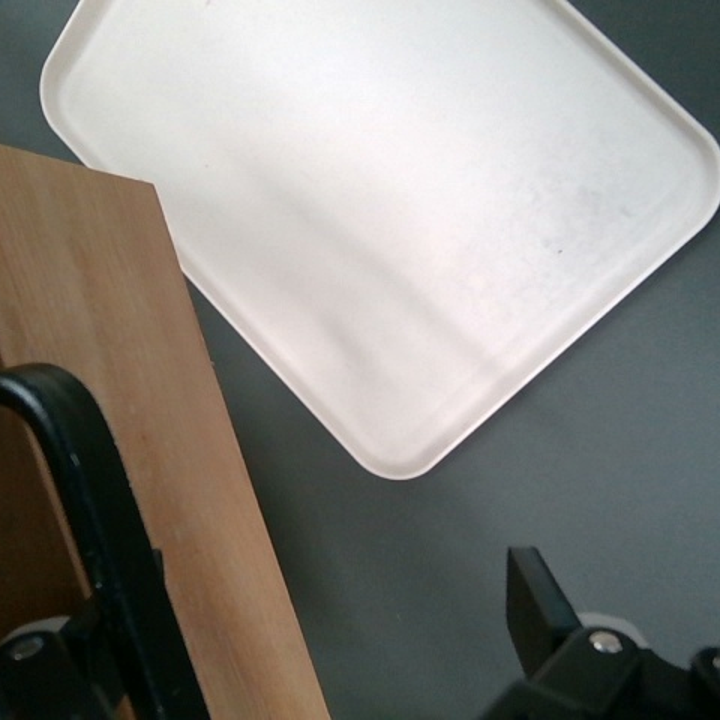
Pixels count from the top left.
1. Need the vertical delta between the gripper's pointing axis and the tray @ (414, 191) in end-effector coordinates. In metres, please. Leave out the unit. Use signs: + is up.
0.129
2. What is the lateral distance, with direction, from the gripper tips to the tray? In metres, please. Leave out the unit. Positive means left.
-0.037
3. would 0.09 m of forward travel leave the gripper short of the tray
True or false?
True.
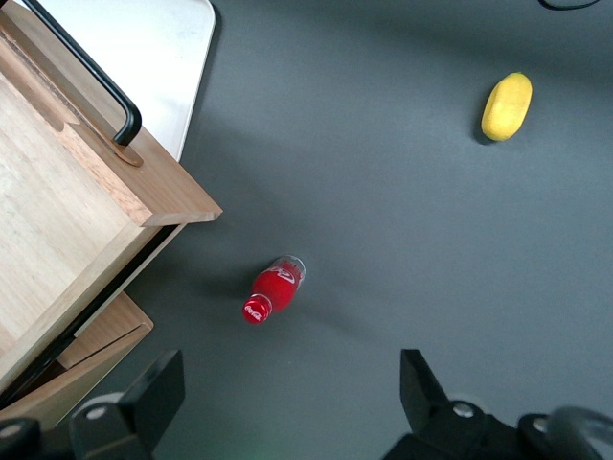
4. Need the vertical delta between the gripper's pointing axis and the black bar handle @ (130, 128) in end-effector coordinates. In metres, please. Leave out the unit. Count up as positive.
0.117
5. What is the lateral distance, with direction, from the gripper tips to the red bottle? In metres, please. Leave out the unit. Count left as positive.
0.034
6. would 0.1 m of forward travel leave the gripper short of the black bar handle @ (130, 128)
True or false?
True.
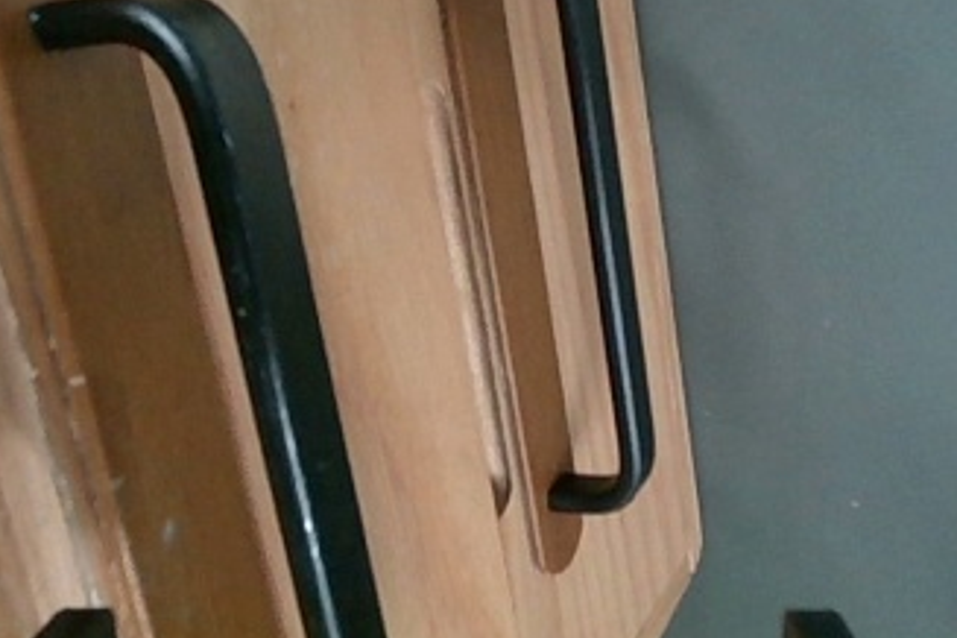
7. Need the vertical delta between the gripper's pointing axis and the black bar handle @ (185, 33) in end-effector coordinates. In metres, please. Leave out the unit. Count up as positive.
0.082
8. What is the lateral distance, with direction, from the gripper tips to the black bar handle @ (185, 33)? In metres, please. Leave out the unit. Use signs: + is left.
0.035
